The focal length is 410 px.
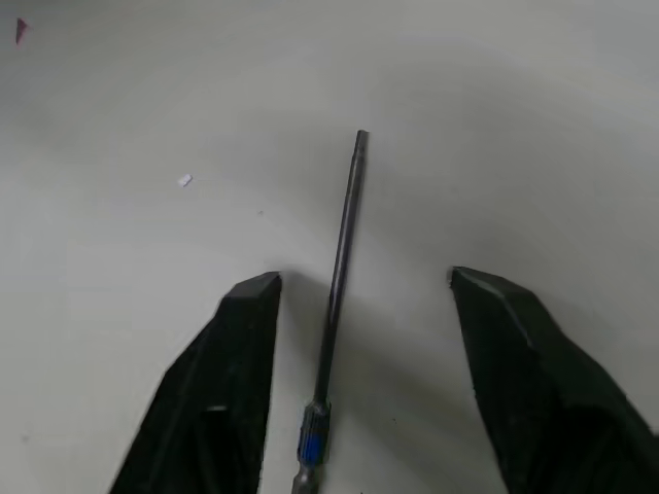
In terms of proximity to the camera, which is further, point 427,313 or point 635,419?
point 427,313

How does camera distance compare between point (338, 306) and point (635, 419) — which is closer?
point (635, 419)

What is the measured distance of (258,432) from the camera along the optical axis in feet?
0.25

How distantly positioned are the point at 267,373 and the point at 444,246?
0.06 m

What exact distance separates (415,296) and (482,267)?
0.02 m

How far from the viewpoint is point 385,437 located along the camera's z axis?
100mm

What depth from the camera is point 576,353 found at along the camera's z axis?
6.6 centimetres

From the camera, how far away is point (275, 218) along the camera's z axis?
0.11 m

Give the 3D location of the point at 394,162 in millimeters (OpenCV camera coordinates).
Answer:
(19, -23, 110)

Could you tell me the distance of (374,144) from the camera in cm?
11.1

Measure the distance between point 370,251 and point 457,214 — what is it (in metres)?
0.03

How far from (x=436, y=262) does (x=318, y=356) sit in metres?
0.04

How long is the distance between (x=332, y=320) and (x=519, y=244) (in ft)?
0.17

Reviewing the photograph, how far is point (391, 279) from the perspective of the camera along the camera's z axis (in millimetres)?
106

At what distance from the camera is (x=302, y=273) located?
10.9 centimetres

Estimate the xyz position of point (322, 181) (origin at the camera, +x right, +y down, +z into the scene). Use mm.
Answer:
(0, -18, 112)

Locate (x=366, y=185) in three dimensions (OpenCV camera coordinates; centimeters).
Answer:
(1.1, -1.7, 11.0)

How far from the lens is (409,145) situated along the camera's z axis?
11.0 centimetres

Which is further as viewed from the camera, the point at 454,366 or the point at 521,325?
the point at 454,366

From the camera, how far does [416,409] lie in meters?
0.10
